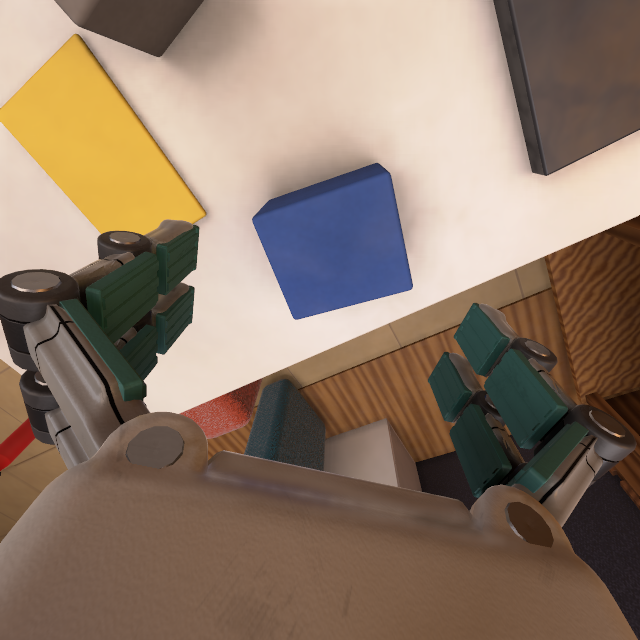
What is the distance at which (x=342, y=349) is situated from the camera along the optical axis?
4.634 feet

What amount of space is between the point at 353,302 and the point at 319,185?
8.6 centimetres

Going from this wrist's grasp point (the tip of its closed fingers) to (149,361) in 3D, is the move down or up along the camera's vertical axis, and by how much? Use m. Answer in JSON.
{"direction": "down", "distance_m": 0.019}

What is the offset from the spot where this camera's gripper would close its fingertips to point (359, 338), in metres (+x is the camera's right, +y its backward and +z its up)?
(0.165, -1.230, -0.083)

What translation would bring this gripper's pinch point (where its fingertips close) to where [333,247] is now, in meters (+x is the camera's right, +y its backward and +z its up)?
(0.006, -0.063, 0.044)

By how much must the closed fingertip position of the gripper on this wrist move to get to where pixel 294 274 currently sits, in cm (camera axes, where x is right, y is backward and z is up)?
(-2.1, -7.4, 2.8)

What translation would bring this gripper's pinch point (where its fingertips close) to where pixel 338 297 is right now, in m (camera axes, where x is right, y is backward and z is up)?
(0.010, -0.081, 0.012)

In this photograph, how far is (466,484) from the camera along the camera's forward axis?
60.44 inches

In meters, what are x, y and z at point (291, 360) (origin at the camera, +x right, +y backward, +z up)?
(-0.030, -0.337, -0.042)

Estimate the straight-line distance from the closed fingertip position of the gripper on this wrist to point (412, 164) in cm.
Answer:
15.6

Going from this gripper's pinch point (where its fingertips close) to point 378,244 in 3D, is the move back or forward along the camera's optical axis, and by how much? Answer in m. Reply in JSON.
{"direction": "forward", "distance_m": 0.060}

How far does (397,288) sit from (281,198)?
0.106 meters

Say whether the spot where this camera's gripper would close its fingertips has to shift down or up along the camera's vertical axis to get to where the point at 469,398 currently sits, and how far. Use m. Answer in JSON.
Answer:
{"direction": "down", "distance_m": 0.037}

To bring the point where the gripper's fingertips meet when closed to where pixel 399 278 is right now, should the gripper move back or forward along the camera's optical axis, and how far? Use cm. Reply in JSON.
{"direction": "forward", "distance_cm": 7.2}

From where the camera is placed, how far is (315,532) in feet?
0.140

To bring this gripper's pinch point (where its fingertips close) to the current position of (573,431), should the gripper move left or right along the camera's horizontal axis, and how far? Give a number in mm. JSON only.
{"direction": "right", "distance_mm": 61}

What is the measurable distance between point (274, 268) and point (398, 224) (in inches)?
3.38

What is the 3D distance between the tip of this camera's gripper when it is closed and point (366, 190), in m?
0.089

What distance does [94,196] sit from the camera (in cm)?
25.6

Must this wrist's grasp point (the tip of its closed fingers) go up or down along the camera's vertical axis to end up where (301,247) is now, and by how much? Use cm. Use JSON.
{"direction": "up", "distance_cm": 4.4}
